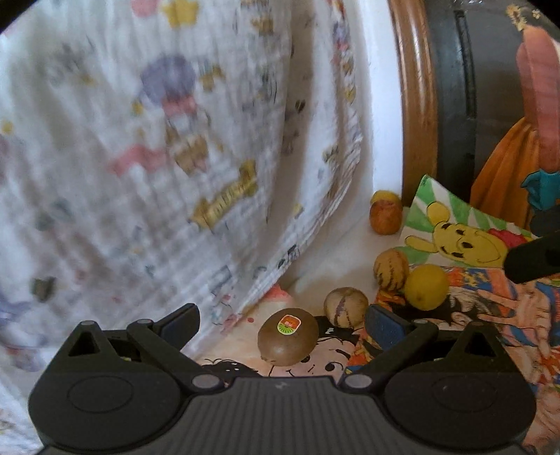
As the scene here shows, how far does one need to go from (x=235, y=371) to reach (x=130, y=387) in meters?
0.20

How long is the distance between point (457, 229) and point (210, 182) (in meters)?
0.47

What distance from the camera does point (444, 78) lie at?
19.41 inches

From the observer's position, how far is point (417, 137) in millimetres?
444

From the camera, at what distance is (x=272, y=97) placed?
0.656 feet

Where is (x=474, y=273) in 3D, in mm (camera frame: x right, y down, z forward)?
(268, 42, 289)

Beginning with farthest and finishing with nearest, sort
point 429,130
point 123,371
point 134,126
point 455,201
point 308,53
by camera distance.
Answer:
point 455,201 → point 429,130 → point 308,53 → point 134,126 → point 123,371

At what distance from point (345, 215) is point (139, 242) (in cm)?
37.5

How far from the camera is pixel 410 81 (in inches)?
15.51

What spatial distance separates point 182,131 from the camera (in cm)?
14.8

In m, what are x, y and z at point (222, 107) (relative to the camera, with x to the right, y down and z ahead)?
(-0.043, -0.097, 0.165)

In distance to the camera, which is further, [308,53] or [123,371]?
[308,53]

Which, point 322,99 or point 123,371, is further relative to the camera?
point 322,99

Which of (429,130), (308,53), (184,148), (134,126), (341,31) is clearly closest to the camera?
(134,126)

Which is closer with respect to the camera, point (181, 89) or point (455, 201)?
point (181, 89)

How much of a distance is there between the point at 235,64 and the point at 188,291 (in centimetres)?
17.6

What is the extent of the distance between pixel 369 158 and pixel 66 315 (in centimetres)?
55.1

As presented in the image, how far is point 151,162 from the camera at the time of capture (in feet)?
0.45

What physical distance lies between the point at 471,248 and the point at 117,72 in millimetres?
526

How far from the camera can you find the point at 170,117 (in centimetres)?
13.8

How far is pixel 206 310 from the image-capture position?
0.667ft

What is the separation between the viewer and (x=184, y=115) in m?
0.14

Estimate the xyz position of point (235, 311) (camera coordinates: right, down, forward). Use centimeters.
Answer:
(-4.6, 6.7, 24.3)
